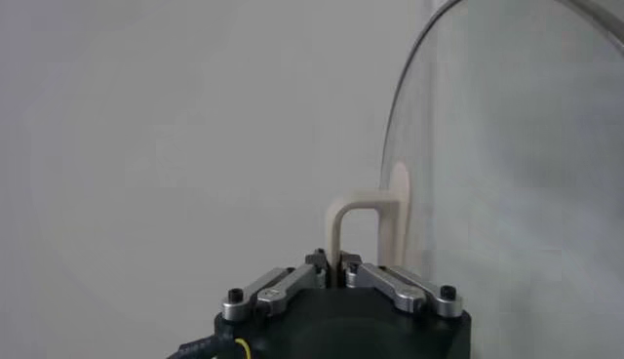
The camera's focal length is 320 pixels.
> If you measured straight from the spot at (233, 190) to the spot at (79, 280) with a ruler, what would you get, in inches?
roughly 10.6 in
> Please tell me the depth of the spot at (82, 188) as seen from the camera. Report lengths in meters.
roughly 0.439 m
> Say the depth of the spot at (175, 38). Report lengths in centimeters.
roughly 40.2 cm
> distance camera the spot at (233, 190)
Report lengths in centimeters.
roughly 45.2 cm
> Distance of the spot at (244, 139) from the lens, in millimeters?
roughly 436 mm
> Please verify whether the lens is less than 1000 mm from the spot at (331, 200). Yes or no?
yes
